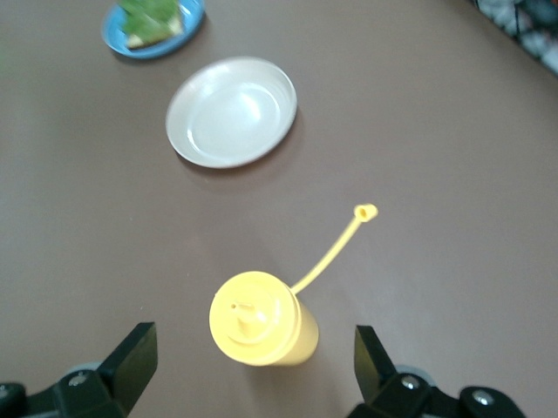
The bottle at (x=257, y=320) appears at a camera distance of 215 mm.
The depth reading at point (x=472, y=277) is 360 mm.
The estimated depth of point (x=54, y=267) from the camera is 468 mm.
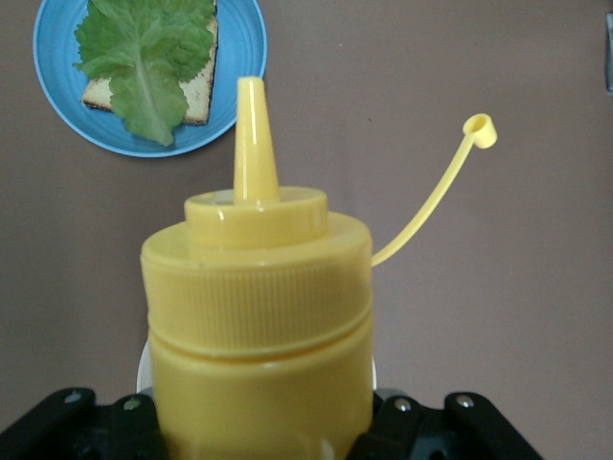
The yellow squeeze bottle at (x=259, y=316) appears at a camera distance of 73 mm.
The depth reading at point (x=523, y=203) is 357 mm.
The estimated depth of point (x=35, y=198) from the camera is 328 mm.
